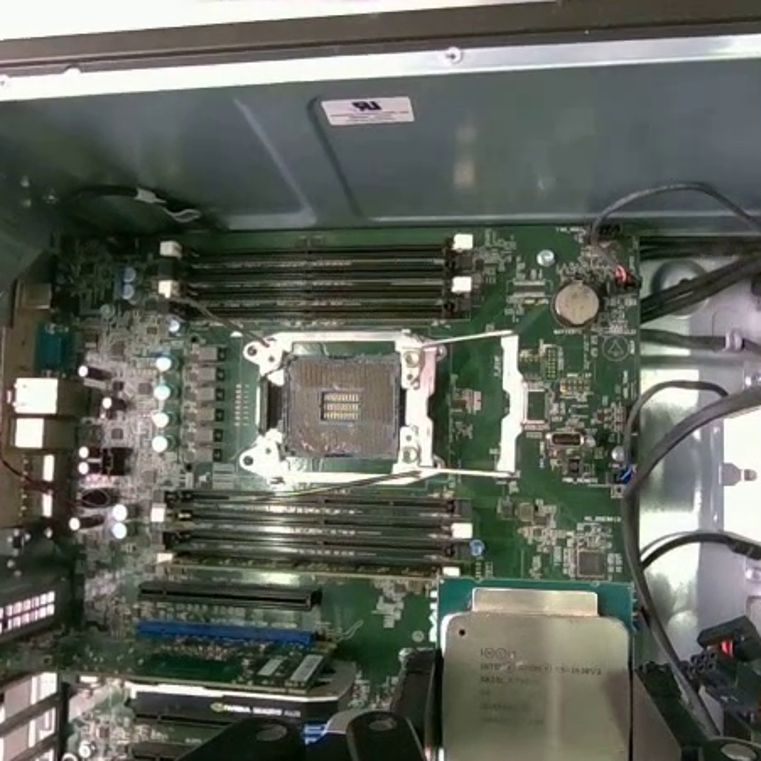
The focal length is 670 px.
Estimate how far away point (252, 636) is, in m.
0.31
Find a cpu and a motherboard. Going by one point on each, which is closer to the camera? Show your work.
Cpu: pixel (537, 696), depth ≈ 13.9 cm
Motherboard: pixel (550, 422), depth ≈ 30.6 cm
Comparison: 13.9 < 30.6
Closer to the camera: cpu
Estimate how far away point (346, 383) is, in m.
0.32
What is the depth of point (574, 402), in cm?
30.5
